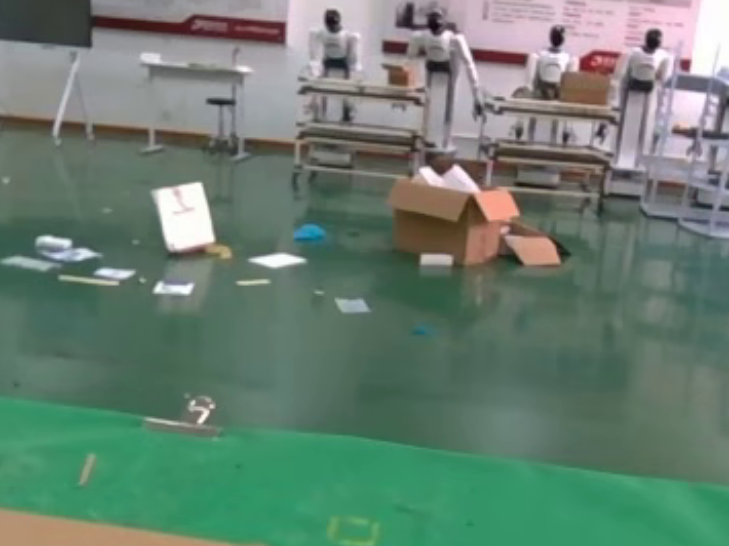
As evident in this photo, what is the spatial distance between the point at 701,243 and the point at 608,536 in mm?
4406

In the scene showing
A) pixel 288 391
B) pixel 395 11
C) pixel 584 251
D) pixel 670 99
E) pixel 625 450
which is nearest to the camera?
pixel 625 450

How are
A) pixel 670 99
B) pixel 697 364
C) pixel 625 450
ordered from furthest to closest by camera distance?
pixel 670 99, pixel 697 364, pixel 625 450

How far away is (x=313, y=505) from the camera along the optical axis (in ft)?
2.141

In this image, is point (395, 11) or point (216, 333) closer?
point (216, 333)

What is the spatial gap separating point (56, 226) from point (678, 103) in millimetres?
3724

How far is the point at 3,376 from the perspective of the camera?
8.488ft

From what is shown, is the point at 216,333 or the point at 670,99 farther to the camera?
the point at 670,99

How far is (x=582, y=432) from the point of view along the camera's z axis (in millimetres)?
2412

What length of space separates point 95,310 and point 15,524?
8.932 feet

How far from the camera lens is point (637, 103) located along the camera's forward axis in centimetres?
518.3

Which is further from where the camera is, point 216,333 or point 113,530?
point 216,333

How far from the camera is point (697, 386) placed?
270.9 cm

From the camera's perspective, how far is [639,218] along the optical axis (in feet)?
16.768

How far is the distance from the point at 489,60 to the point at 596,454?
144.48 inches

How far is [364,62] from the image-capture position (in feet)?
18.373

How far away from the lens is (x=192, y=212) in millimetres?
3943

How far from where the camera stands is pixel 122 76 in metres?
5.879

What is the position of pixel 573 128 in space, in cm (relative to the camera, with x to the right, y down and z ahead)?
(141.1, -97.0, 538.3)

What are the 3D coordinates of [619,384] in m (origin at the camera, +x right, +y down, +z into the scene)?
(0.894, 0.393, 2.748)

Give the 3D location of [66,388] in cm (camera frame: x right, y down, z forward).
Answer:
(-91.7, 36.2, 254.6)

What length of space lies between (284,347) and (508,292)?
4.100 feet

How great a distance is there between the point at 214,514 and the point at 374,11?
17.222 ft
